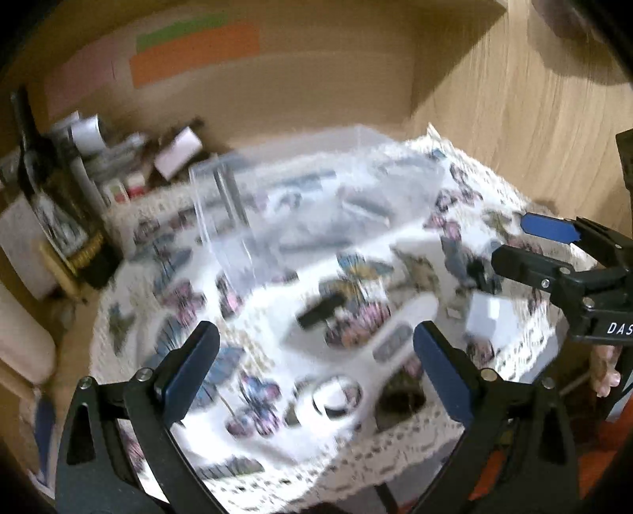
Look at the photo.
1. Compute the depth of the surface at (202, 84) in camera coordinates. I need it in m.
0.274 m
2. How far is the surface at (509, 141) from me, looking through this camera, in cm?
25.7 cm
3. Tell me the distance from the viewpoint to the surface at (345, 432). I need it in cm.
13.3 cm
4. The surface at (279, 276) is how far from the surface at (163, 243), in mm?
162 mm
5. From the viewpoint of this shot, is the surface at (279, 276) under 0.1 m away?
No
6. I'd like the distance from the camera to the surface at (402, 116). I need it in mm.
447 mm
